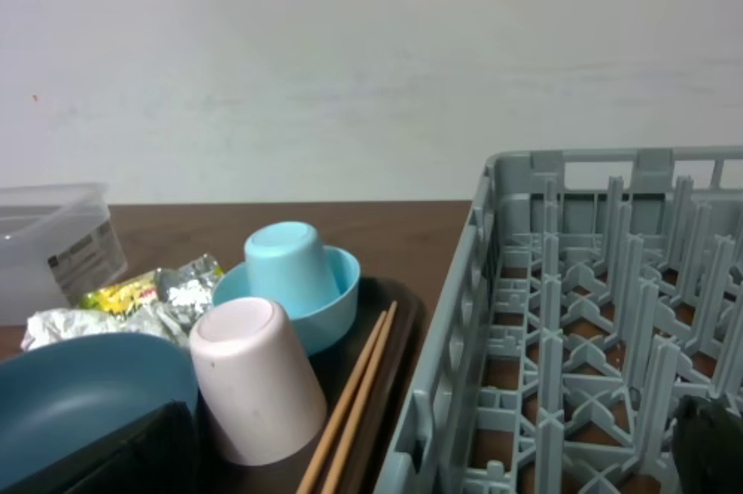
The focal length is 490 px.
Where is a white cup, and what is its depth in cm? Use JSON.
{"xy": [261, 392], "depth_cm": 27.0}
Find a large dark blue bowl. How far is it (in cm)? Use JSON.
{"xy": [39, 403], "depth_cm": 33.3}
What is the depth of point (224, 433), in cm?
27.7
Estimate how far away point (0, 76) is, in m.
0.658
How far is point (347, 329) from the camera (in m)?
0.383
